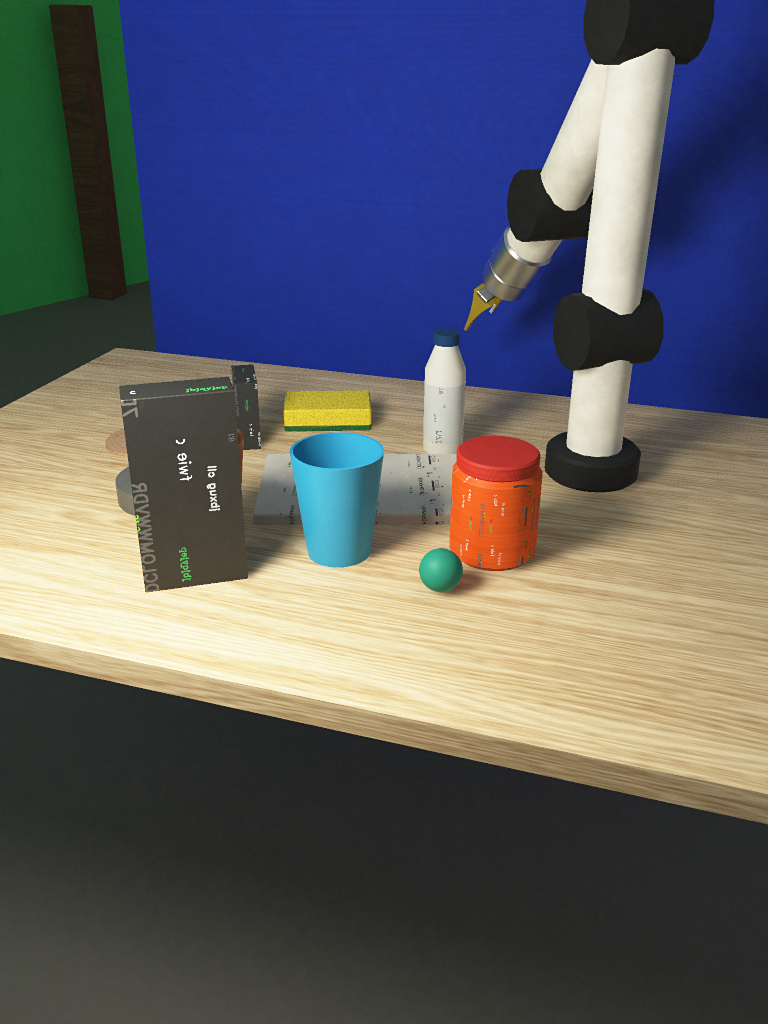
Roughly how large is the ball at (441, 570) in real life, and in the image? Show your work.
Real span ≈ 3.8 cm
Opposite edges: (441, 548), (441, 591)
Apparent span = 591 - 548 = 43 px
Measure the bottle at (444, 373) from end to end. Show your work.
Real span ≈ 14.7 cm
Opposite edges: (443, 453), (446, 329)
Apparent span = √((446 - 443)² + (453 - 329)²) = 124 px
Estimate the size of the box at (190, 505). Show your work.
Real span ≈ 18.8 cm
Opposite edges: (175, 381), (201, 584)
Apparent span = √((201 - 175)² + (584 - 381)²) = 205 px
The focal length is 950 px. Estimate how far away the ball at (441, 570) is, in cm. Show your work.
Distance from the camera = focal length · real span / apparent span = 950 · 3.8 / 43 = 84.0 cm
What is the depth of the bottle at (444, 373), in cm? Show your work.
Distance from the camera = focal length · real span / apparent span = 950 · 14.7 / 124 = 112.6 cm
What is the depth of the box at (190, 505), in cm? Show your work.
Distance from the camera = focal length · real span / apparent span = 950 · 18.8 / 205 = 87.1 cm
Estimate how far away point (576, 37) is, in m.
1.25
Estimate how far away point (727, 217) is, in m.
1.28
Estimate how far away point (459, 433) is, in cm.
113.1
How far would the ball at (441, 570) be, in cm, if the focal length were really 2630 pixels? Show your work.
Distance from the camera = focal length · real span / apparent span = 2630 · 3.8 / 43 = 232.4 cm
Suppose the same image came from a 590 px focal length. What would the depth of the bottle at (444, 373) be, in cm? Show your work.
Distance from the camera = focal length · real span / apparent span = 590 · 14.7 / 124 = 69.9 cm
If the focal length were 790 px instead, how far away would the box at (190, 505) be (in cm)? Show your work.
Distance from the camera = focal length · real span / apparent span = 790 · 18.8 / 205 = 72.4 cm
